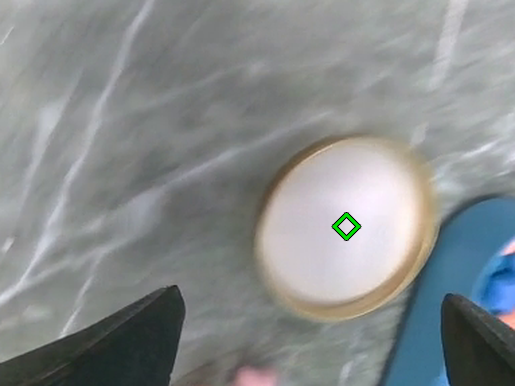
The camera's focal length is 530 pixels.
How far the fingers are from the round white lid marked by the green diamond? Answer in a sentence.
The round white lid marked by the green diamond lies roughly 4 inches from the fingertips.
